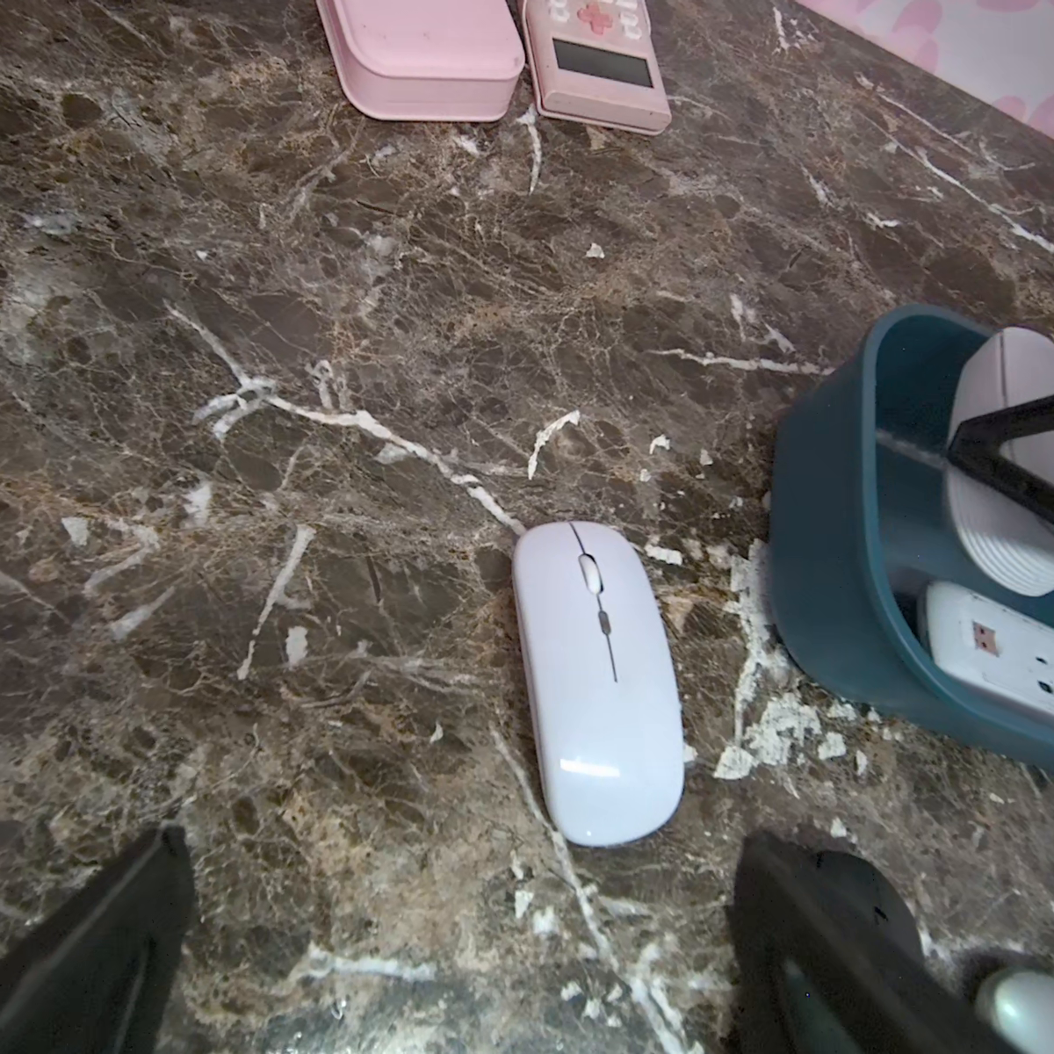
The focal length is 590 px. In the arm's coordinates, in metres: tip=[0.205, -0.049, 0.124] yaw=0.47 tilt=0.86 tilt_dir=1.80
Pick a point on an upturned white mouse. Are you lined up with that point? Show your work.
Upturned white mouse: pixel (1030, 672)
Going straight down, the gripper lands at: (364, 809)
Error right in the picture: about 0.278 m
Error up in the picture: about 0.047 m
Picture right, in the arm's axes = (cos(yaw), sin(yaw)) = (cos(0.47), sin(0.47)) = (0.892, 0.453)
Picture up, in the arm's axes = (-sin(yaw), cos(yaw)) = (-0.453, 0.892)
Move = error right * picture right + error up * picture up = 0.278 * (0.892, 0.453) + 0.047 * (-0.453, 0.892) = (0.227, 0.168) m
Target = tip + move = (0.205, -0.049) + (0.227, 0.168) = (0.432, 0.119) m
Length of the move = sqrt(0.227^2 + 0.168^2) = 0.282 m
Lined up (within 0.02 m)? 0.282 >= 0.02, so no
